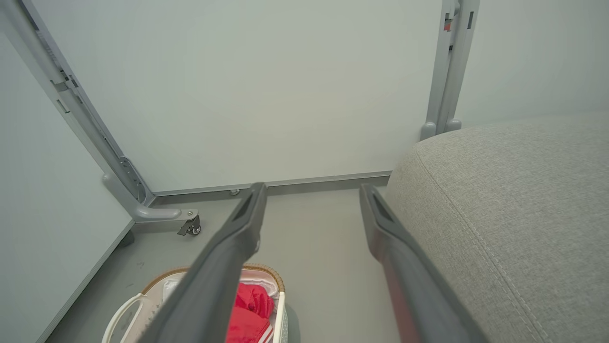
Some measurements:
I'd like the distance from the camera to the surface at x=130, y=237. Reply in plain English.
The depth of the surface at x=130, y=237 is 77.6 centimeters.

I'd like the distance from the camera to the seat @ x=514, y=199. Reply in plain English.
The depth of the seat @ x=514, y=199 is 25.2 centimeters.

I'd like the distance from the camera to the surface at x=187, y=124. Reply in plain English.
The depth of the surface at x=187, y=124 is 69.3 centimeters.

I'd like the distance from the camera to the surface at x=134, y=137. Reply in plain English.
The depth of the surface at x=134, y=137 is 72.5 centimeters.

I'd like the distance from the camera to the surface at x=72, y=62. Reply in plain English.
The depth of the surface at x=72, y=62 is 59.3 centimeters.

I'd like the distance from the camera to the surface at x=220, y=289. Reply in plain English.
The depth of the surface at x=220, y=289 is 6.5 centimeters.

